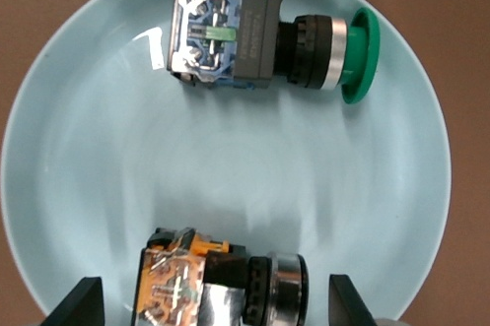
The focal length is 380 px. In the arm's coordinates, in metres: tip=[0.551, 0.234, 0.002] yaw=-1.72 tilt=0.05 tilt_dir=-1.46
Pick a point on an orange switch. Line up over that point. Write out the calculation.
Orange switch: pixel (209, 288)
Going straight down, the gripper lands at: (218, 283)
Offset right in the picture: about -0.003 m
Offset up in the picture: about 0.008 m
Picture right, in the arm's axes = (cos(yaw), sin(yaw)) = (cos(-1.72), sin(-1.72)) = (-0.149, -0.989)
Picture up, in the arm's axes = (-sin(yaw), cos(yaw)) = (0.989, -0.149)
Move = offset right * picture right + offset up * picture up = -0.003 * (-0.149, -0.989) + 0.008 * (0.989, -0.149) = (0.008, 0.002) m
Target = tip + move = (0.551, 0.234) + (0.008, 0.002) = (0.559, 0.236) m
Distance to move = sqrt(0.008^2 + 0.002^2) = 0.008 m
Lined up to begin with (within 0.02 m)? 0.008 < 0.02, so yes
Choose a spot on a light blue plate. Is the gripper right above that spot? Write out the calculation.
Light blue plate: pixel (219, 164)
Going straight down, the gripper lands at: (218, 283)
Offset right in the picture: about 0.002 m
Offset up in the picture: about 0.050 m
Picture right, in the arm's axes = (cos(yaw), sin(yaw)) = (cos(-1.72), sin(-1.72)) = (-0.149, -0.989)
Picture up, in the arm's axes = (-sin(yaw), cos(yaw)) = (0.989, -0.149)
Move = offset right * picture right + offset up * picture up = 0.002 * (-0.149, -0.989) + 0.050 * (0.989, -0.149) = (0.049, -0.009) m
Target = tip + move = (0.551, 0.234) + (0.049, -0.009) = (0.600, 0.225) m
Distance to move = sqrt(0.049^2 + (-0.009)^2) = 0.050 m
Lined up (within 0.02 m)? 0.050 >= 0.02, so no
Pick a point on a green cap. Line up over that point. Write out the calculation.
Green cap: pixel (360, 56)
Going straight down, the gripper lands at: (218, 283)
Offset right in the picture: about 0.055 m
Offset up in the picture: about 0.093 m
Picture right, in the arm's axes = (cos(yaw), sin(yaw)) = (cos(-1.72), sin(-1.72)) = (-0.149, -0.989)
Picture up, in the arm's axes = (-sin(yaw), cos(yaw)) = (0.989, -0.149)
Move = offset right * picture right + offset up * picture up = 0.055 * (-0.149, -0.989) + 0.093 * (0.989, -0.149) = (0.084, -0.068) m
Target = tip + move = (0.551, 0.234) + (0.084, -0.068) = (0.635, 0.166) m
Distance to move = sqrt(0.084^2 + (-0.068)^2) = 0.108 m
Lined up to begin with (within 0.02 m)? 0.108 >= 0.02, so no
